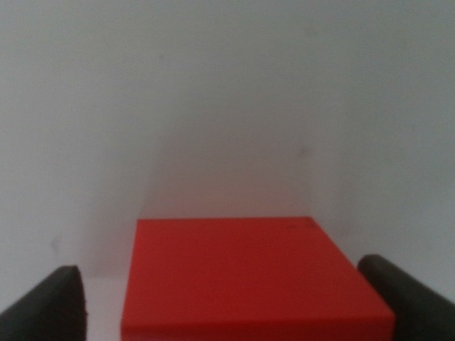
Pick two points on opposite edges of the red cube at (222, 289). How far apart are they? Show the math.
Physical size ≈ 5.3 cm
Edges: (127, 289), (373, 289)
Size in the image = 373 − 127 = 246 px
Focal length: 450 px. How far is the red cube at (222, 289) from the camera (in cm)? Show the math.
Depth = focal length × physical size / size in the image = 450 × 5.3 / 246 = 9.7 cm
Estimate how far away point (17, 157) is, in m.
0.13
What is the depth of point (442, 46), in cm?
13.1
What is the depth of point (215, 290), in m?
0.10
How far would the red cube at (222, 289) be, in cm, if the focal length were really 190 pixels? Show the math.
Depth = focal length × physical size / size in the image = 190 × 5.3 / 246 = 4.1 cm
